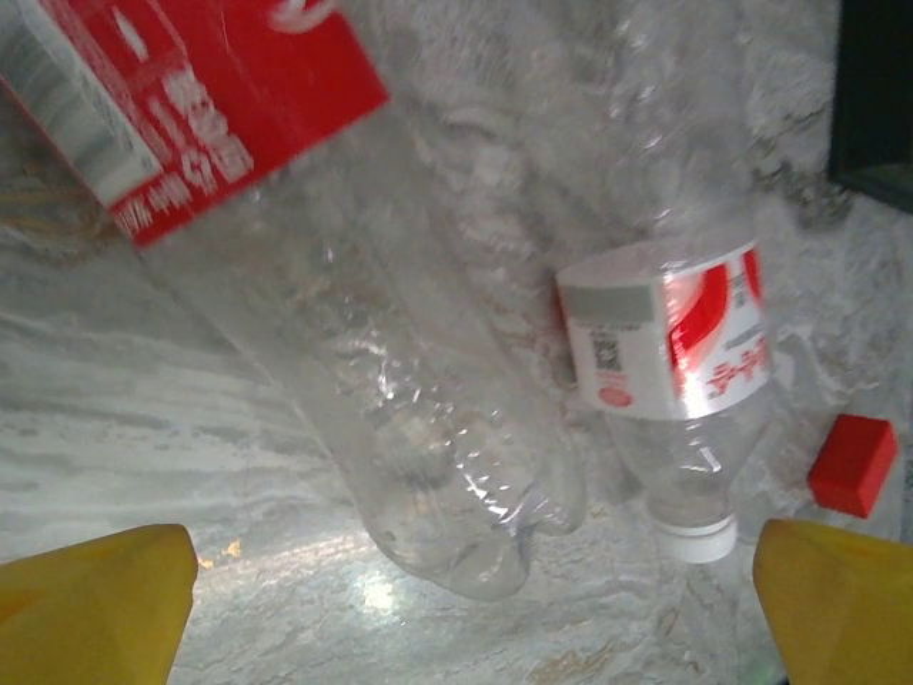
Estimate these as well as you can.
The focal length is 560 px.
**If the picture stays fixed, which way must the frame move to put the red block at 855,463 in the centre, right or left?**
right

**After a 180-degree roll of the camera about its lens axis, is the red block at 855,463 pictured to the left or right of the white-capped bottle at 671,358?**
left

**To touch the red block at 855,463, would the camera have to travel farther than the white-capped bottle at 671,358 is from it?**
yes

